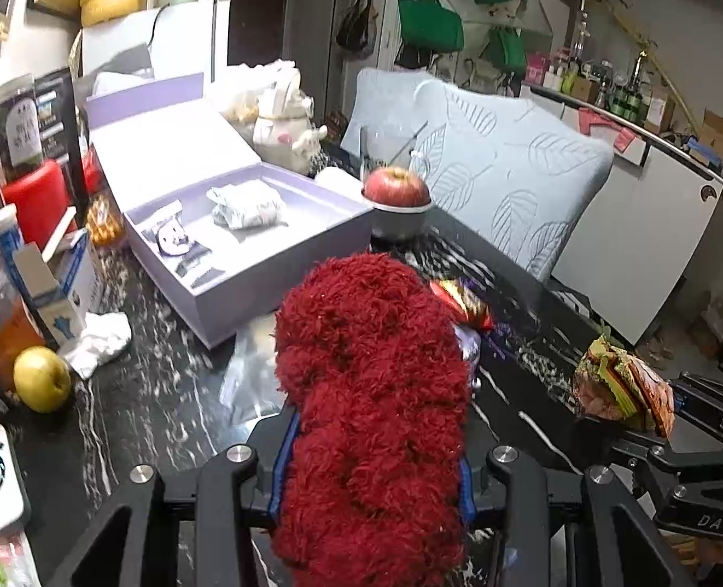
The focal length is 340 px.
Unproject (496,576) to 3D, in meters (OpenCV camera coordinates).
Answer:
(0.025, 0.052, 0.042)

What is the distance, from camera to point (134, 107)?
1.317ft

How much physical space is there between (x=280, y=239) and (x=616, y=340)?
172.7 centimetres

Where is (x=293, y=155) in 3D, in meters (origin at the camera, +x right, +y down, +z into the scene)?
(-0.107, -0.218, 0.492)

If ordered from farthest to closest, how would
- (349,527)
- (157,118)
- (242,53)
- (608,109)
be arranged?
(242,53) > (608,109) > (157,118) > (349,527)

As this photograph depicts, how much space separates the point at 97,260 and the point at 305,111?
373 millimetres

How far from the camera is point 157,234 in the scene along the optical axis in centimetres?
31.3

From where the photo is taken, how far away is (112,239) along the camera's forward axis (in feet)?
1.160

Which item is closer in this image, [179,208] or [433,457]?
[433,457]

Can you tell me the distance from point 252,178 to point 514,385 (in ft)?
1.447

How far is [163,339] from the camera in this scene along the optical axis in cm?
26.7

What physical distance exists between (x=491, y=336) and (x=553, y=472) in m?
0.253

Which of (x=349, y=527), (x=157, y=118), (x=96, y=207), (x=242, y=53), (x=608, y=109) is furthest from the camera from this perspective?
(x=242, y=53)

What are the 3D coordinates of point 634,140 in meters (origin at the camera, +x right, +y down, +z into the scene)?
(1.136, -0.657, 0.949)

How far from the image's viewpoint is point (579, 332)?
1.063ft

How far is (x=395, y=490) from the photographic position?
66 mm

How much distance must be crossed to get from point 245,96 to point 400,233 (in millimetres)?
400

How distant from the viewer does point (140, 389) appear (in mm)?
223

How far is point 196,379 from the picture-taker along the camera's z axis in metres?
0.241

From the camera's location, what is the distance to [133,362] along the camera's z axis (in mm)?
242

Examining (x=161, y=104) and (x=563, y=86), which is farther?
(x=563, y=86)

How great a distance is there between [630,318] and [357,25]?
244.4cm

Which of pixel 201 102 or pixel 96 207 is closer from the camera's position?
pixel 96 207
